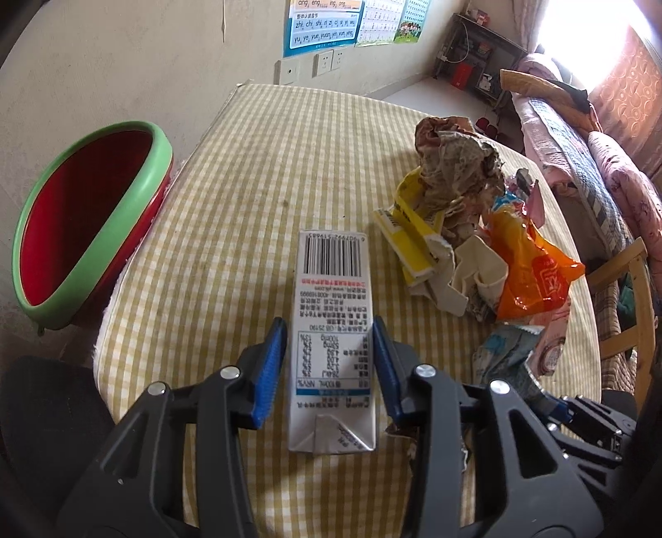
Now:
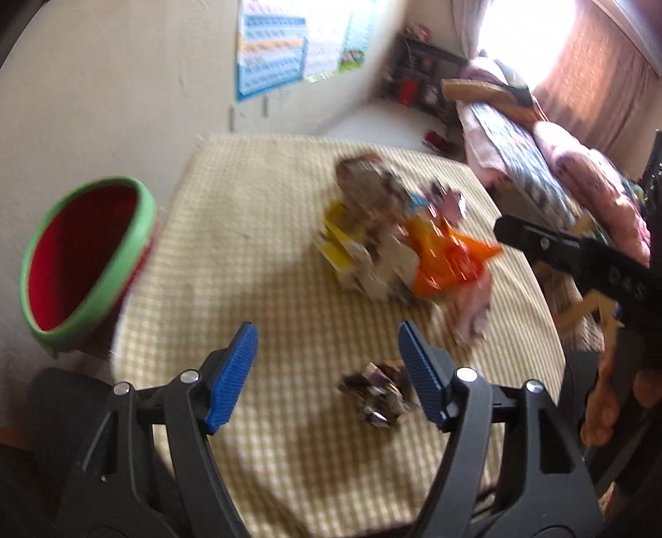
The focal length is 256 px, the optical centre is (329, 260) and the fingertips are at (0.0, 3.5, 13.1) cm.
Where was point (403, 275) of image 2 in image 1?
[484, 287]
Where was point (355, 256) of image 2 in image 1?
[435, 253]
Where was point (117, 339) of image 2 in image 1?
[102, 330]
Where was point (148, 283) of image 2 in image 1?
[149, 255]
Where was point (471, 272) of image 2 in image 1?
[557, 295]
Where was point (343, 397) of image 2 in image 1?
[389, 438]
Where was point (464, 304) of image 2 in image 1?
[540, 331]
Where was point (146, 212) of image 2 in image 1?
[159, 161]
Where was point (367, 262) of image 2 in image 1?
[450, 264]
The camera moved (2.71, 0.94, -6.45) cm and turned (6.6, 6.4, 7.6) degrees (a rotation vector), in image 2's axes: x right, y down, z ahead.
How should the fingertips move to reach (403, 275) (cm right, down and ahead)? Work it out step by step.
In image 1: (484, 287)
Lens distortion: too large to triangulate
Estimated depth ≈ 23.1 cm
Right of the camera ≈ 6.9 cm
Down from the camera ≈ 1.4 cm
Offset = (right, down, depth) − fingertips = (6.9, 1.4, 23.1) − (0.0, 3.5, 13.1) = (6.9, -2.1, 10.0) cm
Would closing now pinch that exact spot? no
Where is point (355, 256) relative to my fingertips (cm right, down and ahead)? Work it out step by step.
In image 1: (435, 253)
Lens distortion: too large to triangulate
Estimated depth ≈ 21.9 cm
Right of the camera = (x − centre x) × depth ÷ focal length = (355 − 329) × 21.9 ÷ 256 = 2.2 cm
Down from the camera = (y − centre y) × depth ÷ focal length = (256 − 260) × 21.9 ÷ 256 = -0.3 cm
Offset = (right, down, depth) − fingertips = (2.2, -0.3, 21.9) − (0.0, 3.5, 13.1) = (2.2, -3.8, 8.8) cm
Would closing now pinch that exact spot? no
